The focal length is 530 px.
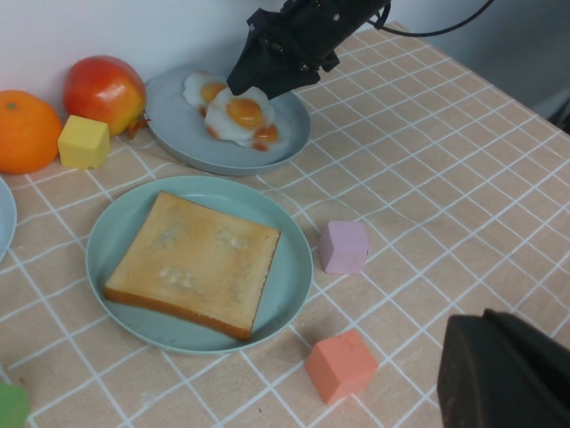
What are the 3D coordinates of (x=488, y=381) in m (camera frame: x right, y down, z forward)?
(0.034, 0.028, 0.091)

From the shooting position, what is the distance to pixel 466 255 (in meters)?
0.581

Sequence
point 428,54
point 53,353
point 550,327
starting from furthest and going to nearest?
1. point 428,54
2. point 550,327
3. point 53,353

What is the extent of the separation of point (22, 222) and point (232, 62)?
33.2cm

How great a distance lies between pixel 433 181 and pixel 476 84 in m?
0.303

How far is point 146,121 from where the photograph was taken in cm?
55.9

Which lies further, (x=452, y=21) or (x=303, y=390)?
(x=452, y=21)

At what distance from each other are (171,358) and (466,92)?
659mm

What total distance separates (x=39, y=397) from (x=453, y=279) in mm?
392

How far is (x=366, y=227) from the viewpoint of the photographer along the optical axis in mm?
581

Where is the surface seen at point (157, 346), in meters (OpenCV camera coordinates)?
(-0.097, 0.101, 0.405)

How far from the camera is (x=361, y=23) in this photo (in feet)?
1.672

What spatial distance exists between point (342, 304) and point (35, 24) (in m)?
0.371

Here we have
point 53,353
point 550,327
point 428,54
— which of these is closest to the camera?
point 53,353

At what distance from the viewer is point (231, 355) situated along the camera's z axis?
0.425m

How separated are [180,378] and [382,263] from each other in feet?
0.784

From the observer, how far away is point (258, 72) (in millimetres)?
524

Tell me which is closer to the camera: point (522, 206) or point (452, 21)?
point (522, 206)

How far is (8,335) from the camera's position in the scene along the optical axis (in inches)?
15.57

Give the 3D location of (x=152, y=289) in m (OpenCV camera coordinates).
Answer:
(-0.104, 0.060, 0.419)

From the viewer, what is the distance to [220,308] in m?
0.421

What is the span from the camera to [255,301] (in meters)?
0.435

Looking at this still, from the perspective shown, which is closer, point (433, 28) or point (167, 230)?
point (167, 230)
